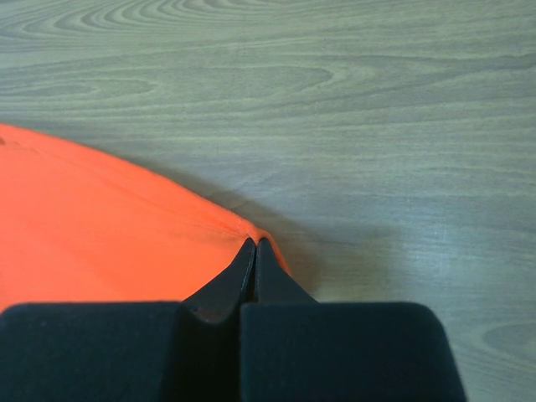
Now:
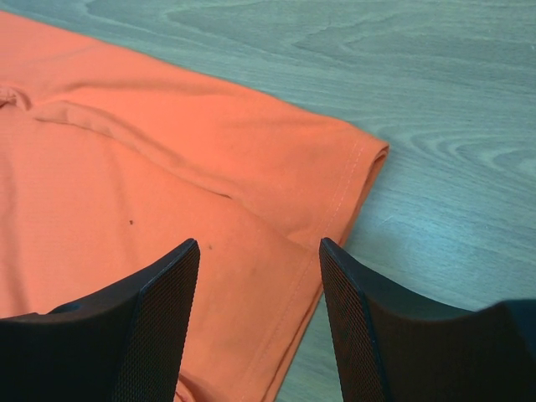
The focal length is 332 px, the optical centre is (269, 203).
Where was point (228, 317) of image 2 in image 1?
out of view
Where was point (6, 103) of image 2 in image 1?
out of view
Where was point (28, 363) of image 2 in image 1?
on the gripper
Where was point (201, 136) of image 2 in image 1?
hidden
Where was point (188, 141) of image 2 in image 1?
hidden
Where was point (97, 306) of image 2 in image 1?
on the gripper
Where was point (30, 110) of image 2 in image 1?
out of view
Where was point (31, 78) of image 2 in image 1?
out of view
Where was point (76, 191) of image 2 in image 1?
out of view
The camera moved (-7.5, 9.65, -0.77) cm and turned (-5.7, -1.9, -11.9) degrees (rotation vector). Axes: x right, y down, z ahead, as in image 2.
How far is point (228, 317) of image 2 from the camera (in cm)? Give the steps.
Same point in image 1: out of view, so can't triangulate
Depth ≈ 24.1 cm
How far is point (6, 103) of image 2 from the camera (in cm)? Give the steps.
Same point in image 1: out of view, so can't triangulate
Depth ≈ 35.7 cm
